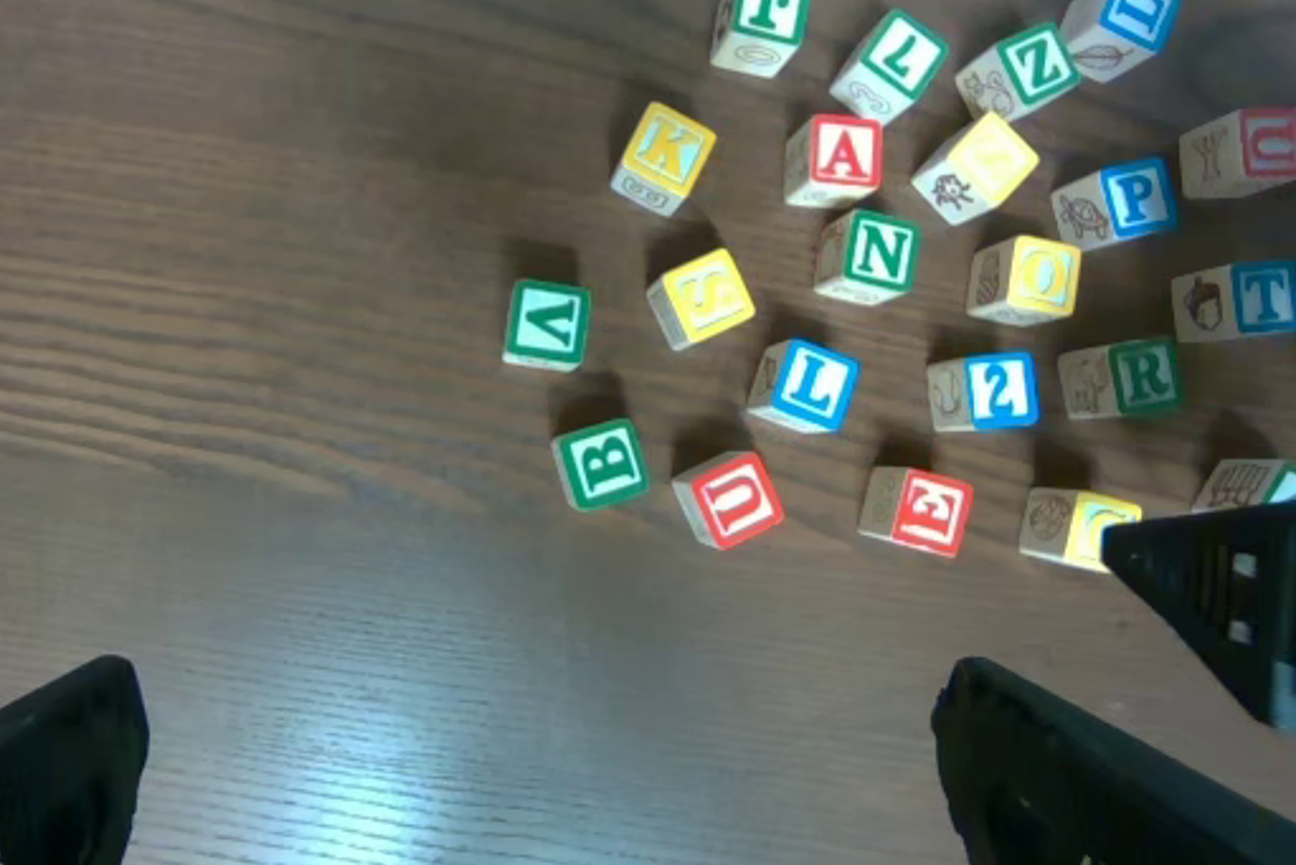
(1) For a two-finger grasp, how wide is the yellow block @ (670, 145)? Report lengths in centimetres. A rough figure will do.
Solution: About 3 cm.
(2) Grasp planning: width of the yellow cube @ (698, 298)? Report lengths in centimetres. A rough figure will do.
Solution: About 3 cm, judging by the image.
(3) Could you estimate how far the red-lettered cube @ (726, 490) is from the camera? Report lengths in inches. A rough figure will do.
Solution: Estimated at 13 in.
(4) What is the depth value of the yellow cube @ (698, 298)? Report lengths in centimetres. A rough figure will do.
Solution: Somewhere near 33 cm.
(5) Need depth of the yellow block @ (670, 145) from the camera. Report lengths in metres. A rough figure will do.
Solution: 0.33 m, roughly.
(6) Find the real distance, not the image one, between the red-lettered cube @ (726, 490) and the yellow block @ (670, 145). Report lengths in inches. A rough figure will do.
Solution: Looks like 5 in.
